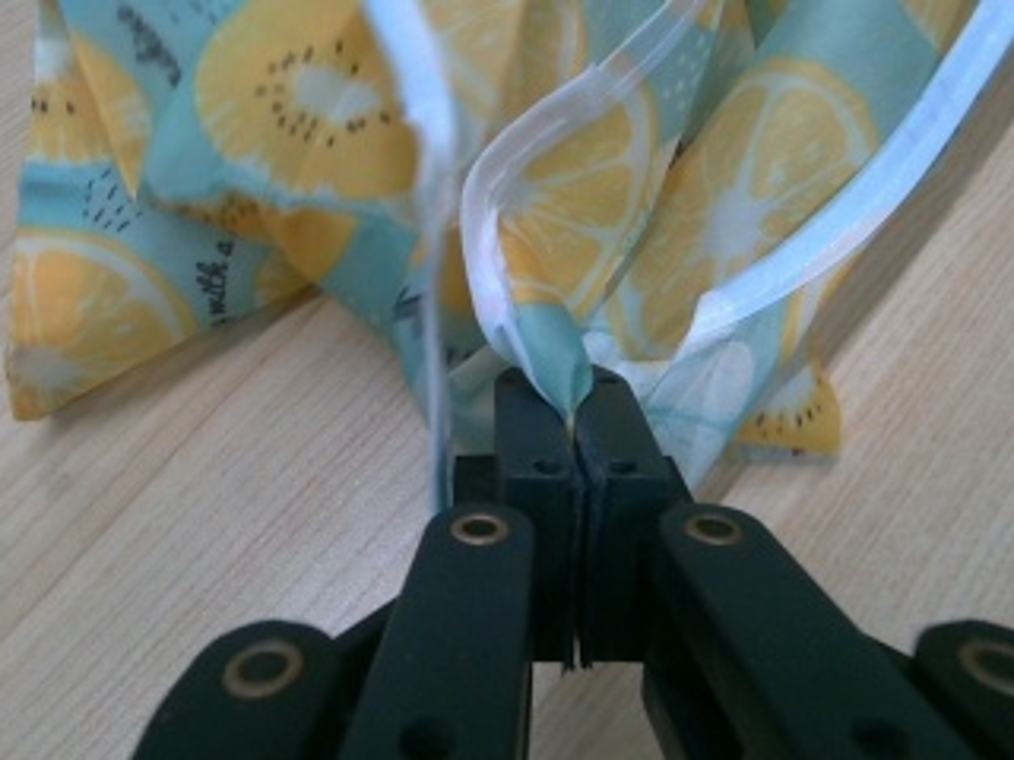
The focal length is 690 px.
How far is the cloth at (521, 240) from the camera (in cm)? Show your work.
True span ≈ 14.4 cm
Edges: (17, 240), (863, 240)
Apparent span = 863 − 17 = 846 px
Distance = focal length × true span / apparent span = 690 × 14.4 / 846 = 11.7 cm
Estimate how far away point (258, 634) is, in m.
0.061
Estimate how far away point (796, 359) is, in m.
0.106
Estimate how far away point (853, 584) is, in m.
0.114
